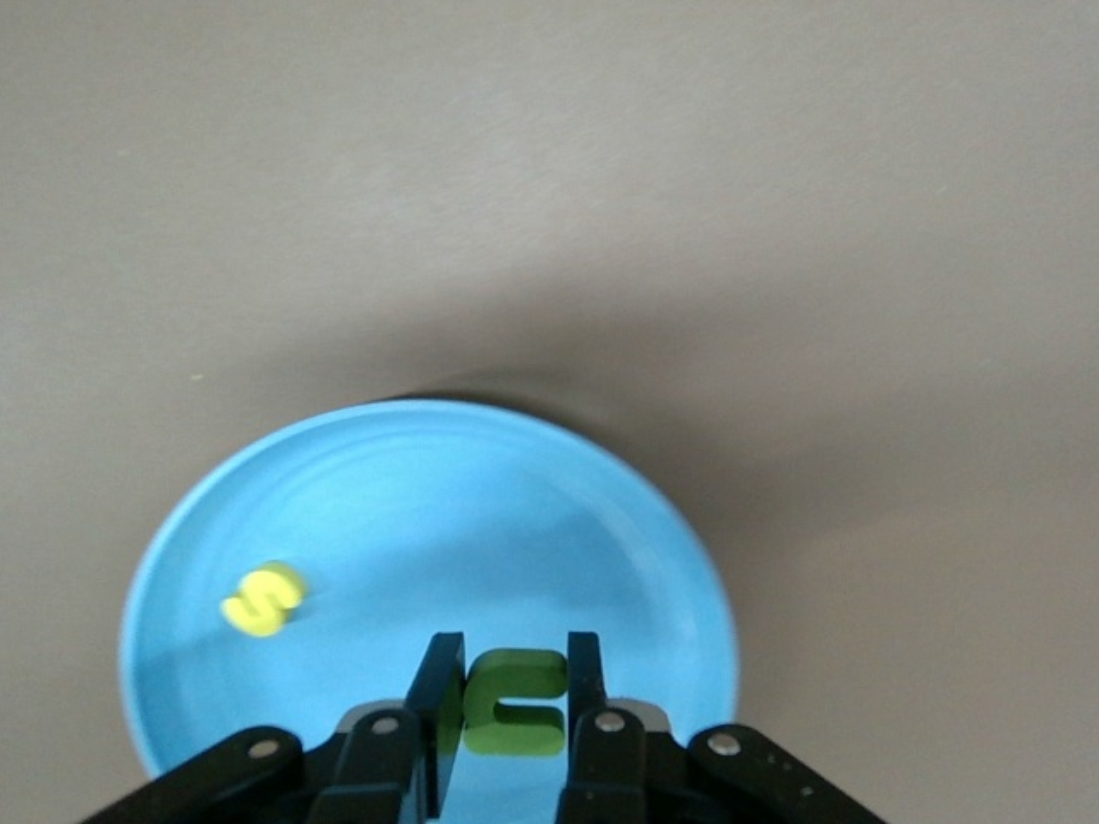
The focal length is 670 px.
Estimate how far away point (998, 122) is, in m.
0.203
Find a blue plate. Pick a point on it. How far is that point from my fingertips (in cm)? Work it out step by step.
Where the fingertips would meet: pixel (513, 671), depth ≈ 16.4 cm
Blue plate: pixel (430, 515), depth ≈ 22.1 cm
Forward = object depth − fingertip depth = 22.1 − 16.4 = 5.7 cm
Right of the fingertips ≈ -3.1 cm
Down from the fingertips ≈ -3.0 cm
Distance = √(forward² + right² + down²) = √(5.7² + (-3.1)² + (-3.0)²) = 7.1 cm
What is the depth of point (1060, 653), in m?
0.248
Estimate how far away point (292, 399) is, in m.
0.216
